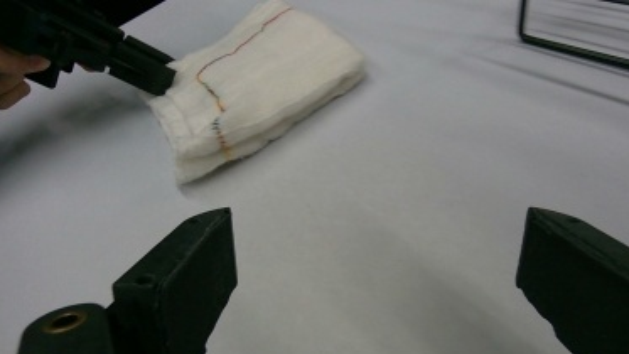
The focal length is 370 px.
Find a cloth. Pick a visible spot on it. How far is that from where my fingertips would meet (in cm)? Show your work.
Where the fingertips would meet: pixel (372, 223), depth: about 11.2 cm
Cloth: pixel (255, 81), depth: about 24.8 cm
Ahead = object depth - fingertip depth = 24.8 - 11.2 = 13.6 cm
Right of the fingertips: about -6.8 cm
Down from the fingertips: about -8.8 cm
Total distance = sqrt(ahead^2 + right^2 + down^2) = sqrt(13.6^2 + (-6.8)^2 + (-8.8)^2) = 17.6 cm
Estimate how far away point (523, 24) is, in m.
0.226
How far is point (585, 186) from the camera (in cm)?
15.8
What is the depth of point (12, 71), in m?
0.241
